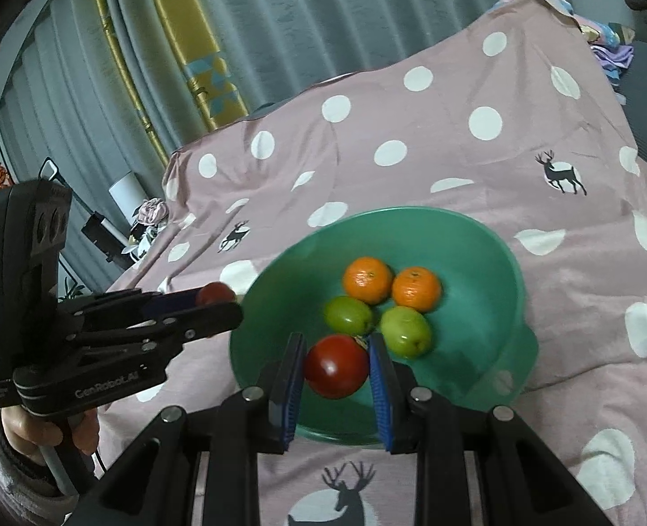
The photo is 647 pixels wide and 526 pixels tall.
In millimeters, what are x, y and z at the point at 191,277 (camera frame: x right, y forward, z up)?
(-218, 417, -22)

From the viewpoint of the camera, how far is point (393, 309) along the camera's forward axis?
21.4 cm

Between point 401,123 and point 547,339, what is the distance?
0.49 metres

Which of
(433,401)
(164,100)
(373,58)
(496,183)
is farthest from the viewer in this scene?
(164,100)

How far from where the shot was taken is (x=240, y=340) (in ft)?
0.63

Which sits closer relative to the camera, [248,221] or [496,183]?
[496,183]

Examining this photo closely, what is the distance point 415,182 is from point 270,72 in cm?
83.5

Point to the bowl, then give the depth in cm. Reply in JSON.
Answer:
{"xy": [494, 267], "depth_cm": 16.7}

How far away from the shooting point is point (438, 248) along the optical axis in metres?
0.23

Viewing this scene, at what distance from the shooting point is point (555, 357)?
0.15 m

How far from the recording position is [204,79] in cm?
87.2

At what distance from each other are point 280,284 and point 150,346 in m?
0.16

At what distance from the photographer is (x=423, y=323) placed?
19.2 cm

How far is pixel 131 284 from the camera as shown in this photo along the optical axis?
560 millimetres

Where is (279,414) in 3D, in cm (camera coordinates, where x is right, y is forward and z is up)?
(-1.4, 7.3, -4.5)

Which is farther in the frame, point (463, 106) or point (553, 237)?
point (463, 106)

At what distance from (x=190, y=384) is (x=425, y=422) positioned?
296 millimetres

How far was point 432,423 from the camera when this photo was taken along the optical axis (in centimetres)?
6.0
